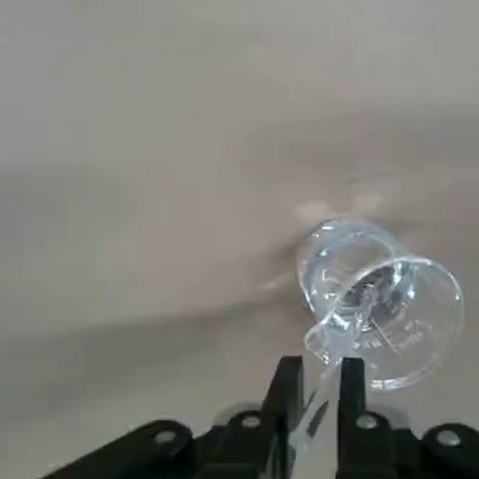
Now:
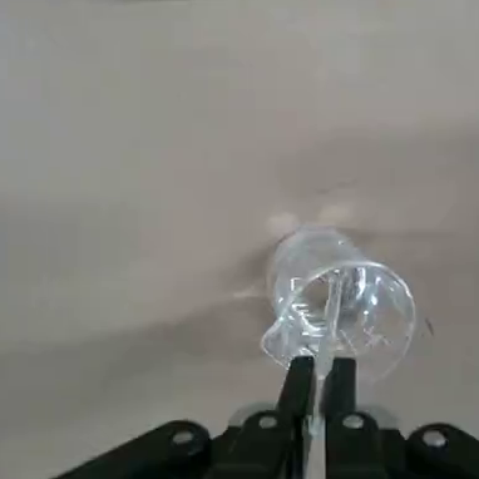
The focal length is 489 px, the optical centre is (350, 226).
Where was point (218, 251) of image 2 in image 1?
[247, 240]
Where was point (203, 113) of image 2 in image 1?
[238, 94]
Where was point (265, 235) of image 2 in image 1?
[294, 224]
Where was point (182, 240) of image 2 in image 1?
[210, 227]
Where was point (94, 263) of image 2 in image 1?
[118, 250]
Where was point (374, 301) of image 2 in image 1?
[411, 295]
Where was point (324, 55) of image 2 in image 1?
[366, 37]
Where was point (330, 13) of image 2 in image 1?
out of view
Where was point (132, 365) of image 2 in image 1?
[154, 356]
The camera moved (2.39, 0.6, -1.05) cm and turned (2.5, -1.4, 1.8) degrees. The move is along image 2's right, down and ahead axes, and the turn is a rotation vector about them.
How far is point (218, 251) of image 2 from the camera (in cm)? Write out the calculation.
Same point in image 1: (247, 240)
Lens distortion: small
Without the rotation = (247, 240) rotated by (-2.5, 1.4, -1.8) degrees = (260, 264)
Shift in x = 260 - 218 = 42 px
Pixels from centre = 260 - 350 = -90 px
Depth = (focal length × move right - pixels from centre × move ahead) / shift = (489 × 2.39 - (-90) × (-1.05)) / 42 = (1168.71 - 94.5) / 42 = 1074.21 / 42 = 25.6 cm
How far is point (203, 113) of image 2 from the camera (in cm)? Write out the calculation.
Same point in image 1: (238, 94)
Lens distortion: small
Without the rotation = (238, 94) rotated by (-2.5, 1.4, -1.8) degrees = (248, 121)
Shift in x = 248 - 203 = 45 px
Pixels from centre = 248 - 350 = -102 px
Depth = (focal length × move right - pixels from centre × move ahead) / shift = (489 × 2.39 - (-102) × (-1.05)) / 45 = (1168.71 - 107.1) / 45 = 1061.61 / 45 = 23.6 cm
